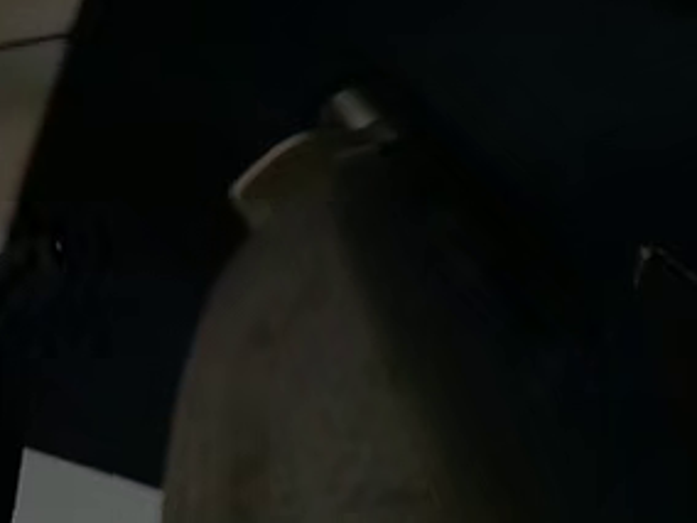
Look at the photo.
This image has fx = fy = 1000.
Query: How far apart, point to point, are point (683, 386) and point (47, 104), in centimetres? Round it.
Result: 44 cm
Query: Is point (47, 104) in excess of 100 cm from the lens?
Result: Nope
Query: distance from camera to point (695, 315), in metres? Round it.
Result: 0.10 m
